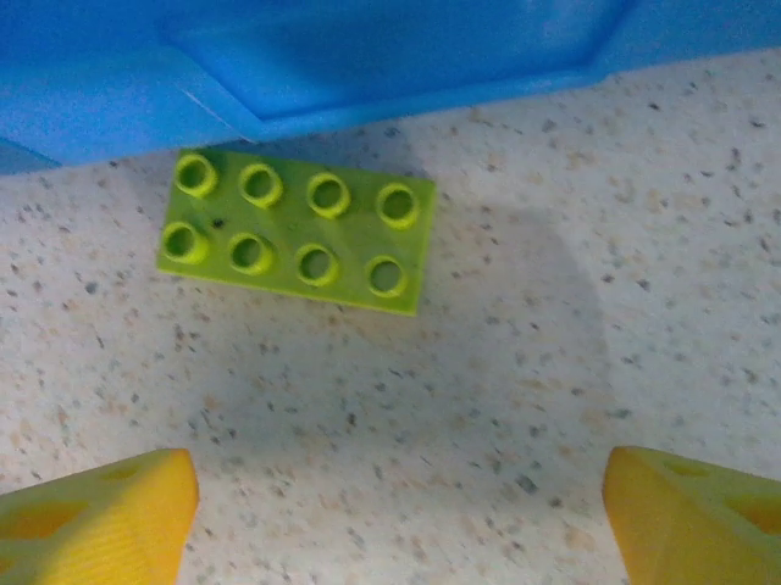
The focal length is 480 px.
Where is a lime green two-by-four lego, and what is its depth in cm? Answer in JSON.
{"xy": [299, 233], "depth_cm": 11.1}
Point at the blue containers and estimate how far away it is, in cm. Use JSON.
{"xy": [367, 62], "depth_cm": 8.1}
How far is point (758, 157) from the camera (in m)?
0.113
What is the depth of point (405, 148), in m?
0.121
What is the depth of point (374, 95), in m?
0.091
